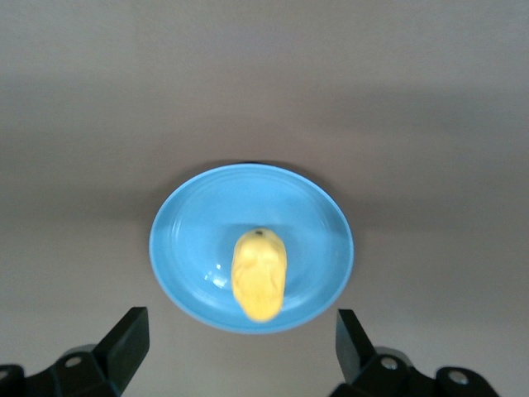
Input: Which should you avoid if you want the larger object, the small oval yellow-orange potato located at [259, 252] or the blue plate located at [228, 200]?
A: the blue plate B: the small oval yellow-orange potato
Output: B
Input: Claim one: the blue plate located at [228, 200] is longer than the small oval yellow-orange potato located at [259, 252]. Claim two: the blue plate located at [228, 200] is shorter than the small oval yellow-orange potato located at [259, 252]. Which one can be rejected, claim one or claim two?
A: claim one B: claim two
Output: B
